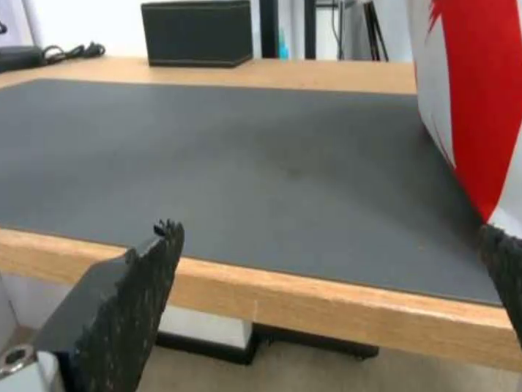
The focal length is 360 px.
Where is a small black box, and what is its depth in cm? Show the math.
Position in the image: (187, 33)
Endpoints: (145, 35), (251, 33)
Size in the image = sqrt((251 - 145)^2 + (35 - 33)^2) = 106 px
Actual size: about 22.5 cm
Depth = focal length * actual size / size in the image = 360 * 22.5 / 106 = 76.4 cm
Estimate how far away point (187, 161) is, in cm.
37.0
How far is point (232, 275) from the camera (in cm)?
23.8
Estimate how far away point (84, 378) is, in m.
0.073
